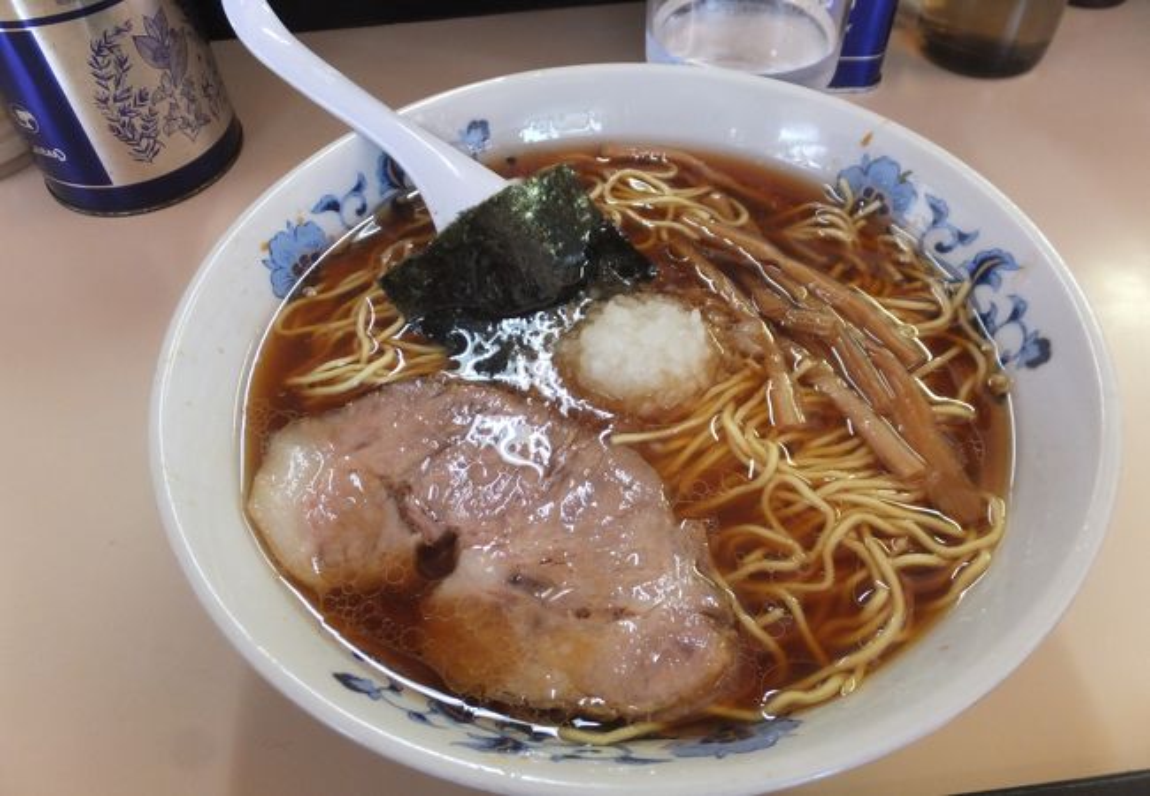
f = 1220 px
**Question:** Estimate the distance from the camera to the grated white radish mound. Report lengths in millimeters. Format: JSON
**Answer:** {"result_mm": 287}

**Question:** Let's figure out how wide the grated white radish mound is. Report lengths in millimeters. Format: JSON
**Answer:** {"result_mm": 35}

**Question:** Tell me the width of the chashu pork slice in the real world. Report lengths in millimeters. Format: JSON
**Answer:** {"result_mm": 61}

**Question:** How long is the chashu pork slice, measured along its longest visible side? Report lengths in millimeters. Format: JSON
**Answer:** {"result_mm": 111}

